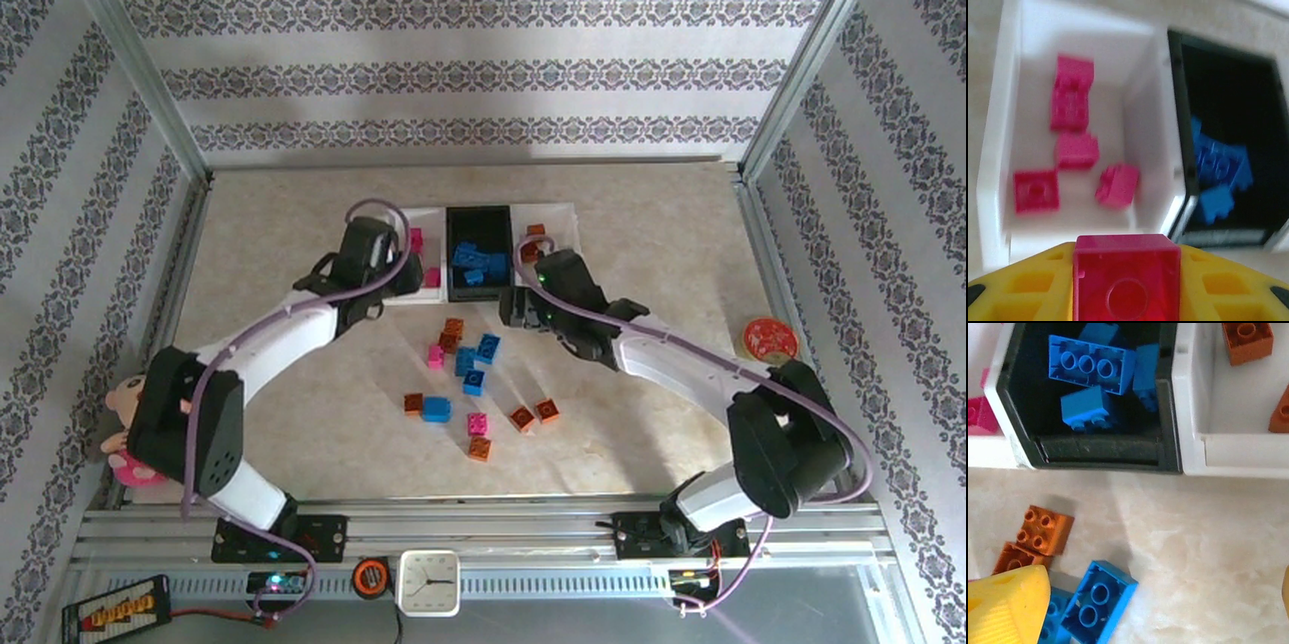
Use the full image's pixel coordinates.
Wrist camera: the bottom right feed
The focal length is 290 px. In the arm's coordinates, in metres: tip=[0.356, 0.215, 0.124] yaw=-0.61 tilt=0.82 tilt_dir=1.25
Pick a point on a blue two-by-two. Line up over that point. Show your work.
Blue two-by-two: at (1097, 600)
Going straight down, the gripper lands at: (1214, 573)
Offset right in the picture ≈ -0.075 m
Offset up in the picture ≈ -0.017 m
Picture right, in the arm's axes = (cos(yaw), sin(yaw)) = (cos(-0.61), sin(-0.61)) = (0.820, -0.573)
Picture up, in the arm's axes = (-sin(yaw), cos(yaw)) = (0.573, 0.820)
Move = offset right × picture right + offset up × picture up = -0.075 × (0.820, -0.573) + (-0.017) × (0.573, 0.820) = (-0.071, 0.029) m
New position = tip + move = (0.356, 0.215) + (-0.071, 0.029) = (0.285, 0.244) m
Distance to move = √((-0.071)² + 0.029²) = 0.077 m
Already lined up (within 0.02 m)? 0.077 ≥ 0.02, so no
